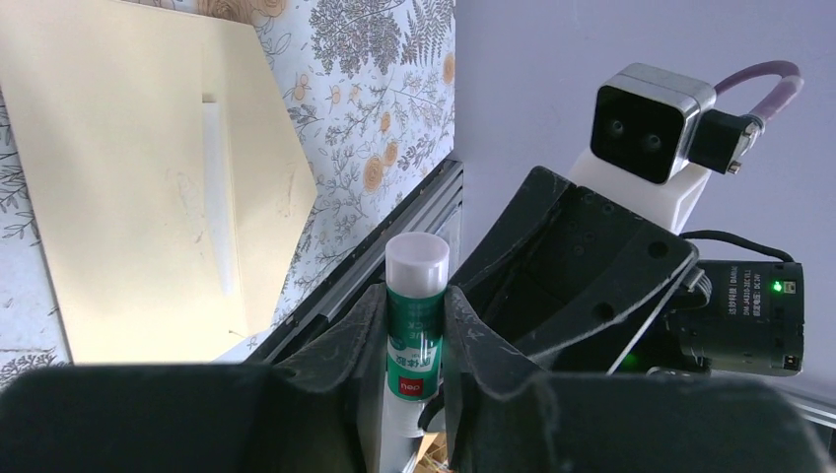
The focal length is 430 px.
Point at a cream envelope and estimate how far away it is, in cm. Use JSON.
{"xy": [170, 179], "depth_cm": 23.9}
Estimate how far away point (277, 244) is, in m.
0.329
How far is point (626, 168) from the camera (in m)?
0.201
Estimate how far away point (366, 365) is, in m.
0.080
